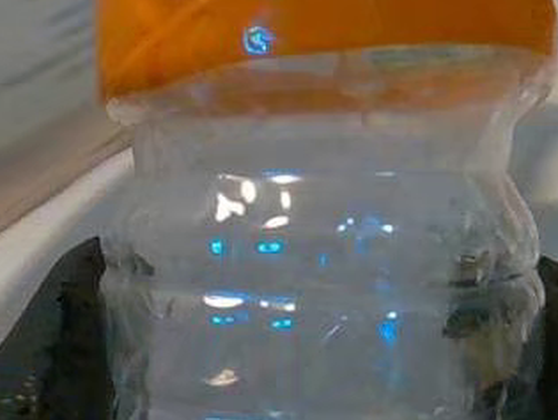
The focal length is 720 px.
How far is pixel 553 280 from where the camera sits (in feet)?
0.27

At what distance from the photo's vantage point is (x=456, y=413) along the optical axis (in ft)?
0.24

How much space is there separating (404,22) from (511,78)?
14mm

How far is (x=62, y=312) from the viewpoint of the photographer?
0.07 m

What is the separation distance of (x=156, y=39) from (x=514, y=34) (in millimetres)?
34

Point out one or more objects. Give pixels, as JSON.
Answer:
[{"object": "bottle", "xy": [326, 334]}]

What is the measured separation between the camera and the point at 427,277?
7.4cm

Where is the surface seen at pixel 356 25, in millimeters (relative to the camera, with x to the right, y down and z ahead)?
(7, -16, 65)

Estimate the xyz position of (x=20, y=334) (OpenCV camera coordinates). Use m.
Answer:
(-0.027, 0.013, 0.073)

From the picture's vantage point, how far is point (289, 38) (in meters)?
0.07

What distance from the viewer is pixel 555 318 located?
0.253ft

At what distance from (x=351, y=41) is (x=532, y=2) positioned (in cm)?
2.0

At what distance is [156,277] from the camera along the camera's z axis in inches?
3.08

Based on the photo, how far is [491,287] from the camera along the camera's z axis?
0.247 ft
